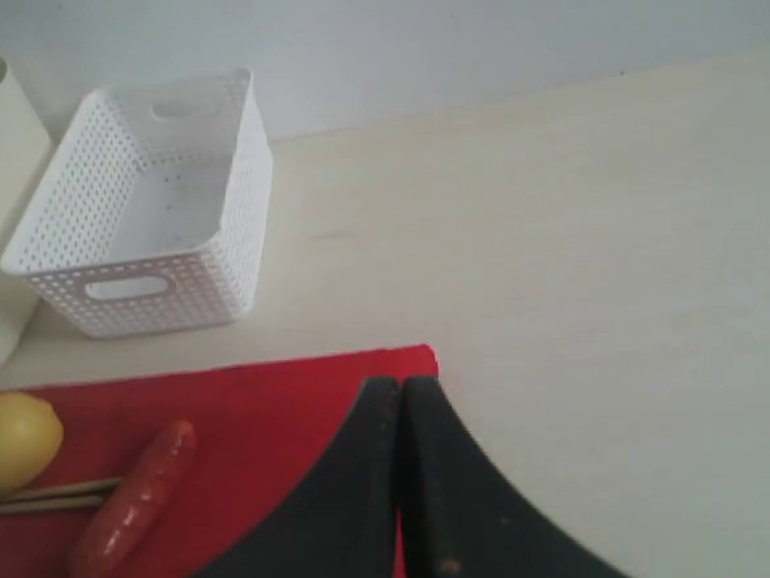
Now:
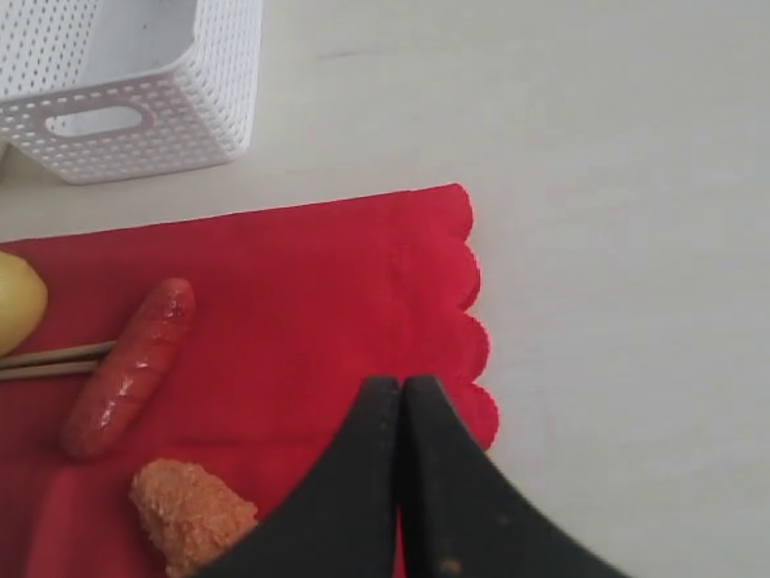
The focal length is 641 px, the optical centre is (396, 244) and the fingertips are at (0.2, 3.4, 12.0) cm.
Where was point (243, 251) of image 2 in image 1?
[242, 397]
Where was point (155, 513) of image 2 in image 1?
out of view
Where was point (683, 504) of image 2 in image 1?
out of view
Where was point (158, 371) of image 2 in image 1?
[159, 503]
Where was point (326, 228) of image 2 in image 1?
[316, 379]
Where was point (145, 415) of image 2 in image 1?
[145, 544]
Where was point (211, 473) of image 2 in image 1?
out of view
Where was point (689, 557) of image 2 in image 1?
out of view
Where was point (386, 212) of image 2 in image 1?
[367, 366]
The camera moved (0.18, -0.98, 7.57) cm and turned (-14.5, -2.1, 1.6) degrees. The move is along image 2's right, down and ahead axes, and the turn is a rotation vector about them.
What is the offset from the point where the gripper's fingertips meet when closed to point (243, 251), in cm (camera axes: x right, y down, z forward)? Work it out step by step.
Match in image 1: (242, 397)
Lens distortion: small
With the camera's turn undone = (242, 397) rotated by (14.5, 2.1, -1.6) degrees = (273, 235)
Disparity in x = 273 − 243 = 30 px
Pixels from centre = 273 − 396 = -123 px
Depth = (focal length × move right − pixels from centre × move ahead) / disparity = (641 × 0.18 − (-123) × 7.57) / 30 = (115.38 − (-931.11)) / 30 = 1046.49 / 30 = 34.9 cm
Right of the camera = (x − centre x) × depth / focal length = (243 − 396) × 34.9 / 641 = -8.3 cm
Down from the camera = (y − centre y) × depth / focal length = (251 − 244) × 34.9 / 641 = 0.4 cm
Offset = (right, down, depth) − fingertips = (-8.3, 0.4, 34.9) − (0.2, 3.4, 12.0) = (-8.5, -3.0, 22.9) cm
Between the fingers? no
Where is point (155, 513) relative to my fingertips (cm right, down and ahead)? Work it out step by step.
Match in image 1: out of view, so can't triangulate
Estimated depth ≈ 27.7 cm
Right of the camera ≈ -10.3 cm
Down from the camera ≈ 11.5 cm
Offset = (right, down, depth) − fingertips = (-10.3, 11.5, 27.7) − (0.2, 3.4, 12.0) = (-10.5, 8.1, 15.7) cm
Between the fingers? no
